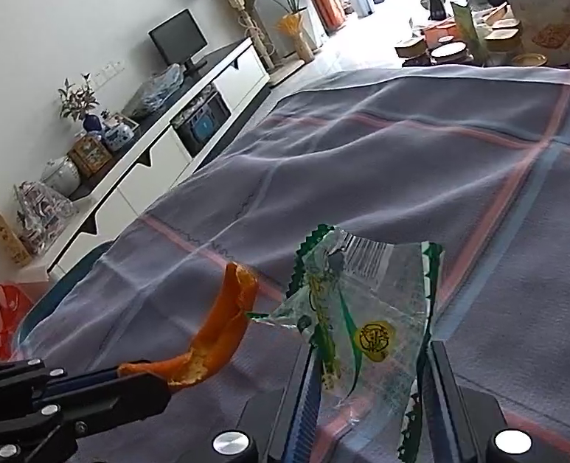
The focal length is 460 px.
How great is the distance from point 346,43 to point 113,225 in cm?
228.2

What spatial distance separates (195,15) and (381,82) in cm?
299.9

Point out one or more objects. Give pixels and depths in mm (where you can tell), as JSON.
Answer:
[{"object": "white TV cabinet", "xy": [155, 162], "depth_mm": 2096}, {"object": "crumpled clear-and-green snack wrapper", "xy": [369, 310]}]

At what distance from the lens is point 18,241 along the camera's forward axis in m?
1.680

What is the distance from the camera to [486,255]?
18.6cm

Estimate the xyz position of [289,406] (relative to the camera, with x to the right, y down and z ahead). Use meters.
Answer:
(0.000, 0.037, 0.092)

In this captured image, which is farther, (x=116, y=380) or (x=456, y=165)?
(x=456, y=165)

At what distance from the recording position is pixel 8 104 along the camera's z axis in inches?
70.22

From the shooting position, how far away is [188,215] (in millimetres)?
345

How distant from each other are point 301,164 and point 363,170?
0.160ft

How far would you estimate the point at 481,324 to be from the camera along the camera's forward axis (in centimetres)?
16.3

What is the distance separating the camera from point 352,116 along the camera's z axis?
330 millimetres

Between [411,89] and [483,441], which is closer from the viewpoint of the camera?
[483,441]

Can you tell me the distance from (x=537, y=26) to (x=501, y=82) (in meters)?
0.788

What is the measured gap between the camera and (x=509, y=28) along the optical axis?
0.823 m

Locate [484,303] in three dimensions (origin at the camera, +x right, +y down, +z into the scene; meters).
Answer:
(0.080, 0.029, 0.169)

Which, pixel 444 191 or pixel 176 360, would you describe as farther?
pixel 444 191

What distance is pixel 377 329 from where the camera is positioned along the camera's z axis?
109 mm
